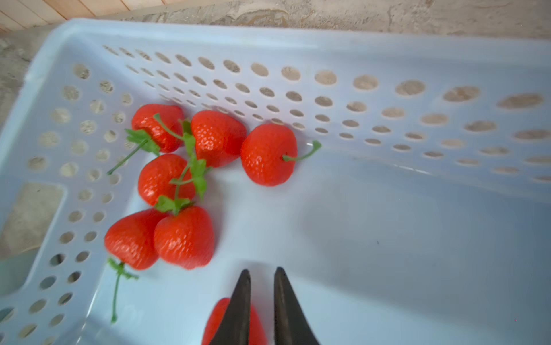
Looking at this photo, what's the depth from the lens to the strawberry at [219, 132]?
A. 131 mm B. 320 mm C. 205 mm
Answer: A. 131 mm
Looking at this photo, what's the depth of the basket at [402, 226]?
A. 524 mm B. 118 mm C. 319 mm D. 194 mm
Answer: B. 118 mm
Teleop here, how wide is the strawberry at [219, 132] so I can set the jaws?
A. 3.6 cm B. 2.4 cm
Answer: A. 3.6 cm
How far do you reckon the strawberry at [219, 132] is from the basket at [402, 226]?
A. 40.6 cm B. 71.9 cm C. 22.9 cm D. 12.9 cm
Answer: D. 12.9 cm
